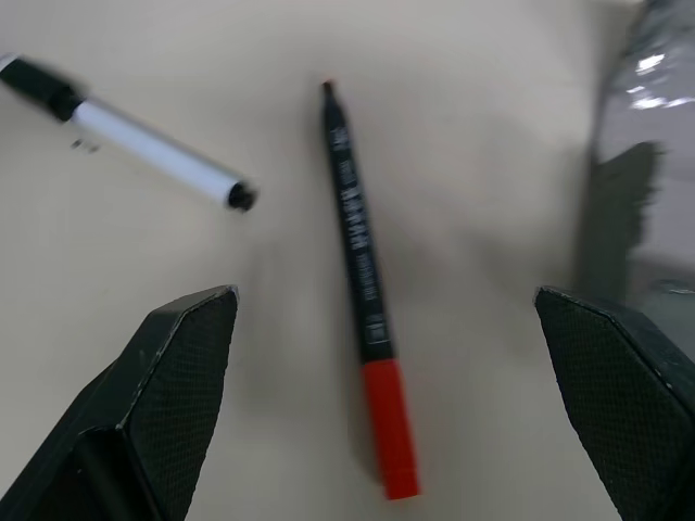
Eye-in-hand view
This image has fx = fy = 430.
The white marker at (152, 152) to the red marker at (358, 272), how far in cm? They're about 8.4 centimetres apart.
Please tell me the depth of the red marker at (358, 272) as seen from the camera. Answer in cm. Depth: 12.6 centimetres.
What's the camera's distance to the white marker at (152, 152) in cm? Approximately 14.7 centimetres.
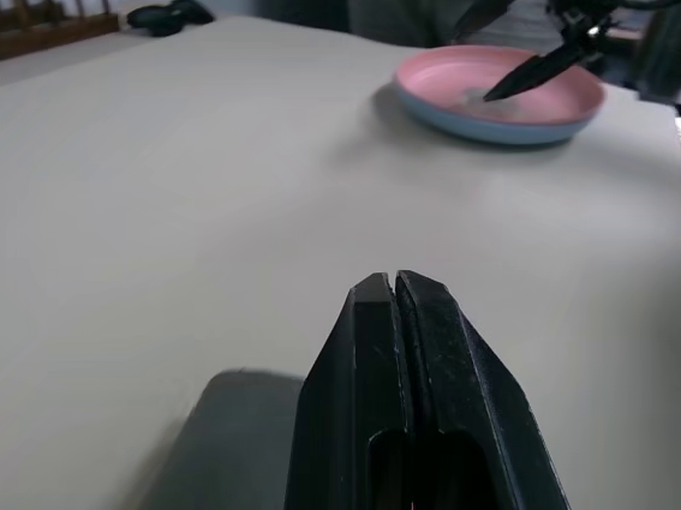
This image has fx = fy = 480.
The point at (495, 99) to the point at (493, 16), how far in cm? They're about 7.5 centimetres apart.
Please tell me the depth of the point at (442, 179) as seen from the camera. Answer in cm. Depth: 34.9 centimetres.
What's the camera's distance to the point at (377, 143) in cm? Approximately 38.8 centimetres.
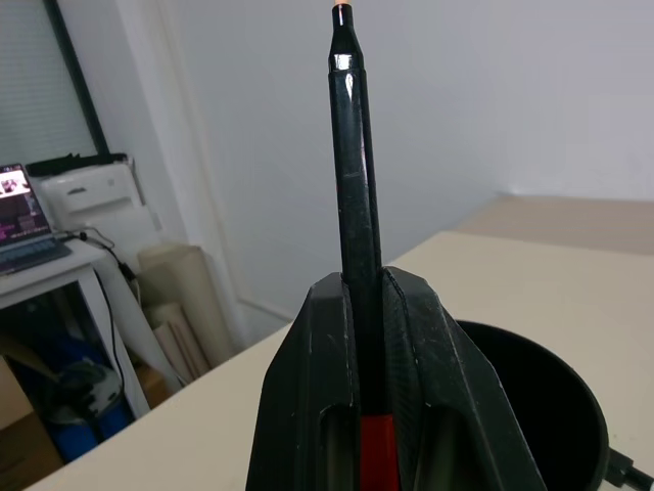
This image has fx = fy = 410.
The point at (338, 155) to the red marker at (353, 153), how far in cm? They're about 0.4 centimetres apart.
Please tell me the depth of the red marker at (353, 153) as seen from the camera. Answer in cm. Depth: 9.4 centimetres.
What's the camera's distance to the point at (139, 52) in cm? Approximately 110.8 centimetres.
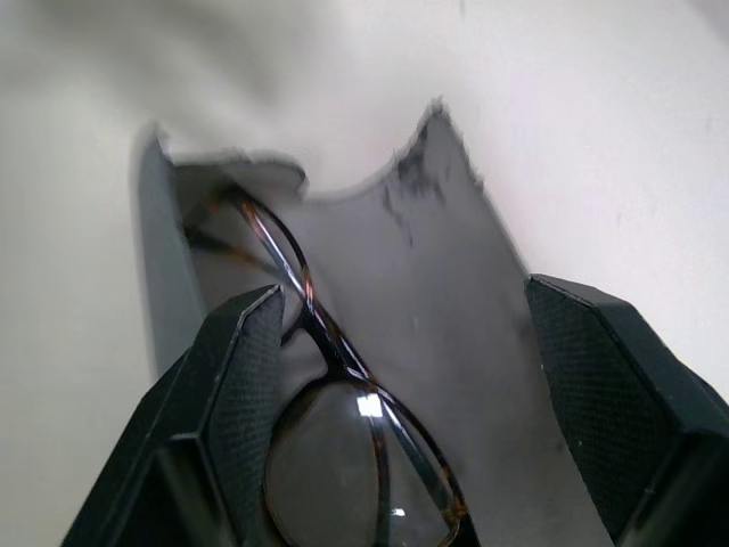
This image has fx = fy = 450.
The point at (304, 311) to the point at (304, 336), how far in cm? They're about 0.9 centimetres apart.
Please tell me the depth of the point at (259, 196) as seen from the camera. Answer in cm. Depth: 17.3 centimetres.
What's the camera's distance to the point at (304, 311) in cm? Approximately 15.7 centimetres.
